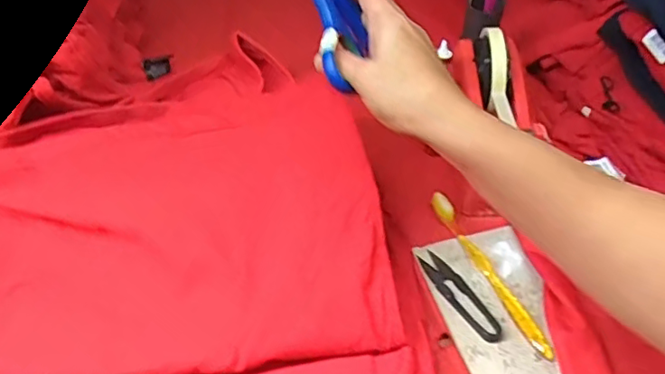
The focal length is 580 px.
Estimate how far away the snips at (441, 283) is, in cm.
49.3
